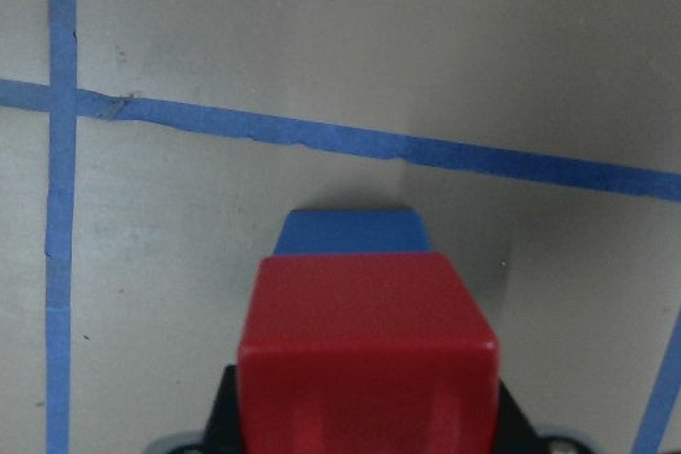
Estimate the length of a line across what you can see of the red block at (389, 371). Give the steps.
Physical size ≈ 5.3 cm
Endpoints: (238, 371), (496, 371)
Size in pixels = 496 − 238 = 258 px
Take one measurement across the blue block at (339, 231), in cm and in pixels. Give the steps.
Physical size ≈ 4.8 cm
Endpoints: (280, 233), (424, 230)
Size in pixels = √((424 − 280)² + (233 − 230)²) = 144 px
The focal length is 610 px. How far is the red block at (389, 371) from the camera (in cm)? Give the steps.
Distance = focal length × physical size / size in pixels = 610 × 5.3 / 258 = 12.5 cm
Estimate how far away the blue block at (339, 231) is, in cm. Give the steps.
Distance = focal length × physical size / size in pixels = 610 × 4.8 / 144 = 20.3 cm
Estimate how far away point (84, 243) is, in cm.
23.2
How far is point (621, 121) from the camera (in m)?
0.204
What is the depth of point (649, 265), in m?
0.217
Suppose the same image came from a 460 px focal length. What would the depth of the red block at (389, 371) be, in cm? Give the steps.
Distance = focal length × physical size / size in pixels = 460 × 5.3 / 258 = 9.4 cm
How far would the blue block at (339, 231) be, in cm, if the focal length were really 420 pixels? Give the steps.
Distance = focal length × physical size / size in pixels = 420 × 4.8 / 144 = 14.0 cm
